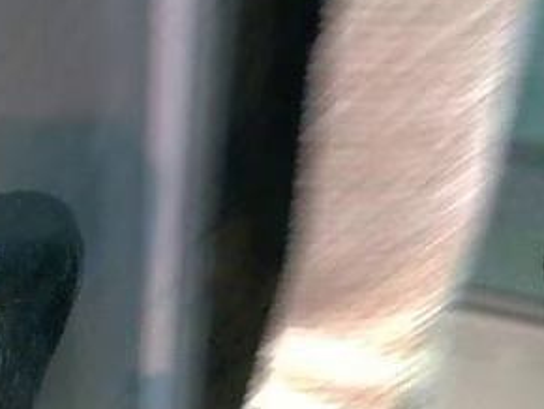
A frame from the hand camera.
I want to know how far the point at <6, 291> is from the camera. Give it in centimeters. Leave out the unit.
7.6
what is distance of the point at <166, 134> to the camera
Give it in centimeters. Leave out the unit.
10.0
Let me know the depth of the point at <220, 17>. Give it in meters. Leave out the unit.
0.092
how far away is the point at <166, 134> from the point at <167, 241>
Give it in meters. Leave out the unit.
0.017
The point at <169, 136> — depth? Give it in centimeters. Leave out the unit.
10.0
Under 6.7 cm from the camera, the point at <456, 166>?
Nope
